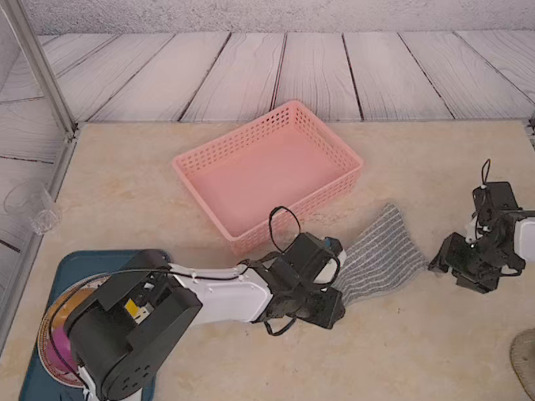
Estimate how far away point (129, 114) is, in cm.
125.8
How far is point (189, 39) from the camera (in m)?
1.093
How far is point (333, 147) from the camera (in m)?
1.109
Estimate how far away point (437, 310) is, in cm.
92.5
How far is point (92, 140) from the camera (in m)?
1.215
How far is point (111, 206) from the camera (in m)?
1.095
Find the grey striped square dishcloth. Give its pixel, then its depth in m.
(380, 251), 0.930 m
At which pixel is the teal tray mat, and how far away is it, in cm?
(148, 379), 51.5 cm
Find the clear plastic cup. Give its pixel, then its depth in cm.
(30, 202), 104.3 cm
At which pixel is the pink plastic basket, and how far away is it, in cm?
(286, 158), 114.3 cm
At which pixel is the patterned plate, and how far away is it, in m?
(56, 367), 0.816 m
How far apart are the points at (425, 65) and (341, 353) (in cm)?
66.4
